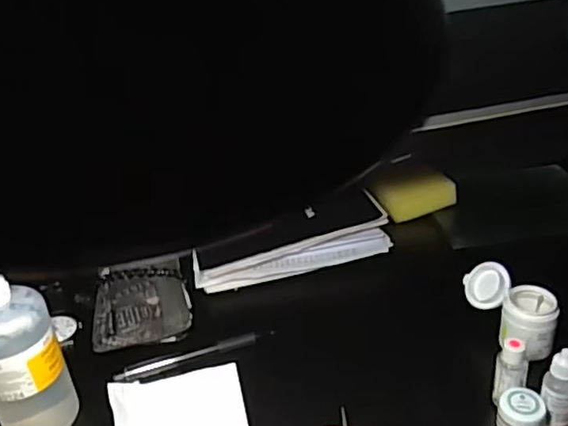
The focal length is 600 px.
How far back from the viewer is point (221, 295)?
63.0 centimetres

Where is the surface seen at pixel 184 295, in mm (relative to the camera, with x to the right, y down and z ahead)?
(-98, 81, 587)

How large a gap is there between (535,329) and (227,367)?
0.268 metres

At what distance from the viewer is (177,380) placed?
39.7 centimetres

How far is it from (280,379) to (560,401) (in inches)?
9.18

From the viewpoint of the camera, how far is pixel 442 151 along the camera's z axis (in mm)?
749

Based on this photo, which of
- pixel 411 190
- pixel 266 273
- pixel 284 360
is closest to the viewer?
pixel 284 360

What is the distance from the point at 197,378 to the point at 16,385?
0.153 m

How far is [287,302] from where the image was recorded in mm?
609

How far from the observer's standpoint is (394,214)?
0.737 meters

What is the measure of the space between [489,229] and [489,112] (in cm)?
19.2

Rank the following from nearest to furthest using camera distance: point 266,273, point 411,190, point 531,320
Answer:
point 531,320 → point 266,273 → point 411,190

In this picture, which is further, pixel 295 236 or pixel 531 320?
pixel 295 236

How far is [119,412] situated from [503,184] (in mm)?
493

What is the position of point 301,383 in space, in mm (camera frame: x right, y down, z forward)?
(16, 155, 543)

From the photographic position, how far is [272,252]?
0.646 metres

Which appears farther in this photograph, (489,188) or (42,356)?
(489,188)

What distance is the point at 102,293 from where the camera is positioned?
0.591m

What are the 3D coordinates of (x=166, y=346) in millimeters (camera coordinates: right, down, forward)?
(-108, 123, 554)

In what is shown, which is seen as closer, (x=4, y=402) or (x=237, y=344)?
(x=4, y=402)

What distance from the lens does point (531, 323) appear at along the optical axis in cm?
50.0

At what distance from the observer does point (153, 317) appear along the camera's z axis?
1.837ft

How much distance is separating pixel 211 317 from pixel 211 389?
201 millimetres
